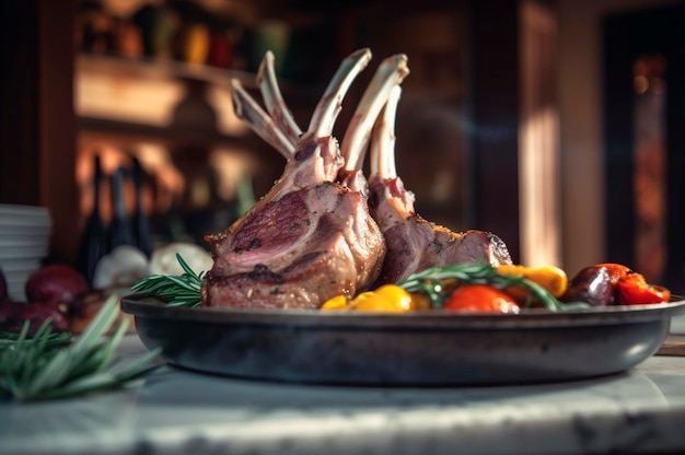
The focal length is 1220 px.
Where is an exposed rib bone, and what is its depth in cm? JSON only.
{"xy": [371, 109], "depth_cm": 78.7}
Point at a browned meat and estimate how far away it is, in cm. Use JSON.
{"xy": [299, 216], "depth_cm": 68.4}
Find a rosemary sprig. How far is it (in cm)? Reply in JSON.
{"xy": [478, 277], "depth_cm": 61.5}
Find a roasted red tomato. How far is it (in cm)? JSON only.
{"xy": [480, 300], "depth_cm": 59.6}
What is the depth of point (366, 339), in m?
0.563
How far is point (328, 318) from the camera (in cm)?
55.9
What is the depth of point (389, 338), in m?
0.561
